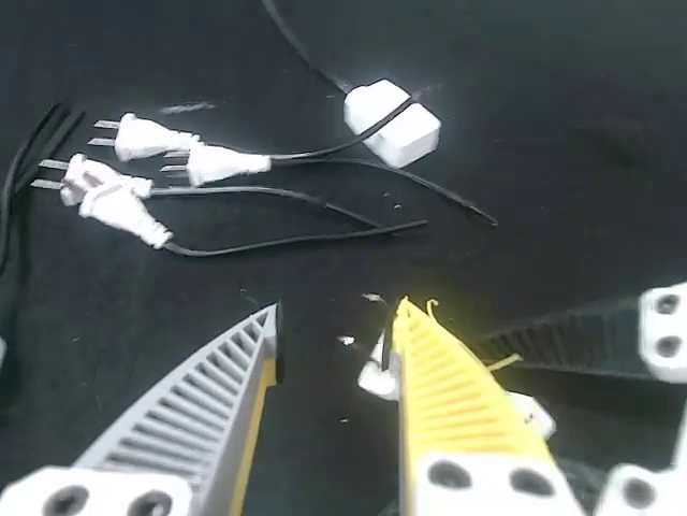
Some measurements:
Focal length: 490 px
how far is it the white adapter at [395, 124] to the surface at [408, 210]
Roughly is fine. 50 millimetres
What's the range from the camera to the white adapter at [395, 124]? Roughly is fine. 275 millimetres
What's the z-distance of the surface at [104, 372] from the camera? Roughly is fine. 212 millimetres
What's the difference between how far the surface at [296, 286] is and how far the surface at [673, 305] is from the camera? Roughly is fine. 119 millimetres
